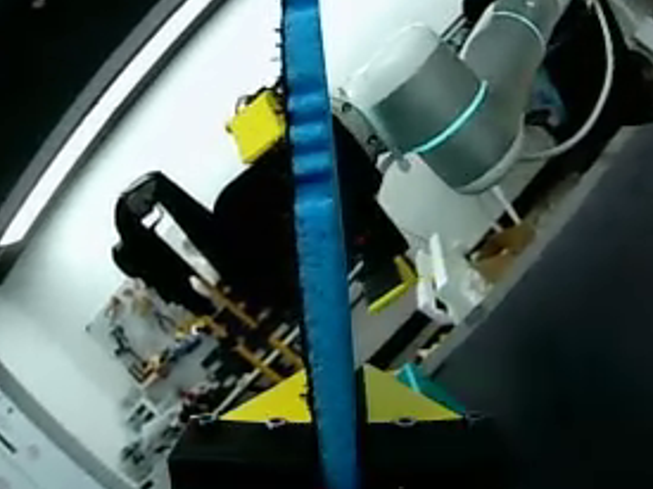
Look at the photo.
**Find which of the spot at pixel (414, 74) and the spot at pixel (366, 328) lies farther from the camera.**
The spot at pixel (366, 328)

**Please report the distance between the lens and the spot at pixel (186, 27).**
9.9 feet

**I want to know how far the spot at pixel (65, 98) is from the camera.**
9.4 feet

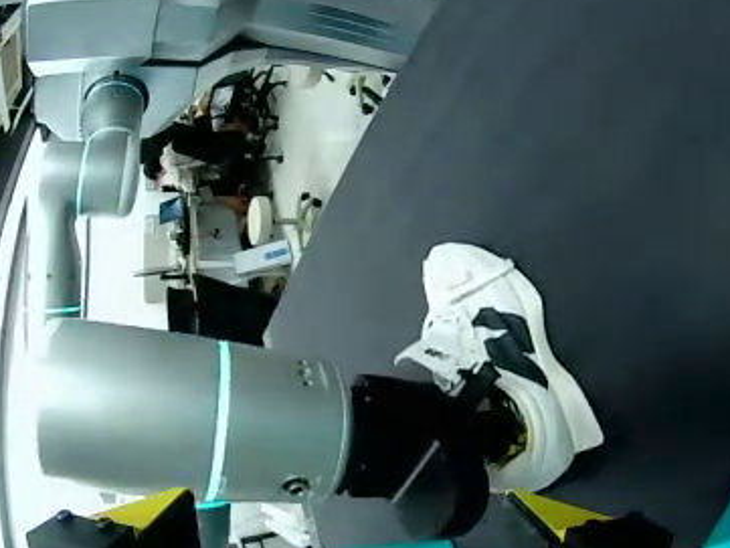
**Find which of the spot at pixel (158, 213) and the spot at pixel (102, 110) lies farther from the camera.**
The spot at pixel (158, 213)

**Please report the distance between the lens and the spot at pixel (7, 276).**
8.8 feet

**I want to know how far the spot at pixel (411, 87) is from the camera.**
2.0 feet

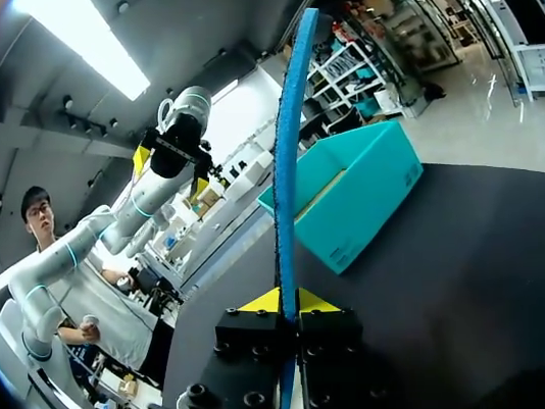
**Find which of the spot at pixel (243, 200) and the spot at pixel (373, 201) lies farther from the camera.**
The spot at pixel (243, 200)

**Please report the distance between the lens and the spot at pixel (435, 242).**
0.8 feet

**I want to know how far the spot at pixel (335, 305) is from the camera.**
1.0 feet

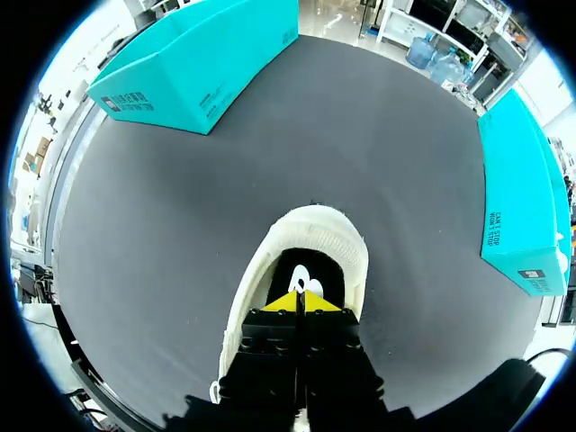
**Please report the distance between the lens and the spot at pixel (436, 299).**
0.6 feet

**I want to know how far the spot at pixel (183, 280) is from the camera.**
0.6 feet

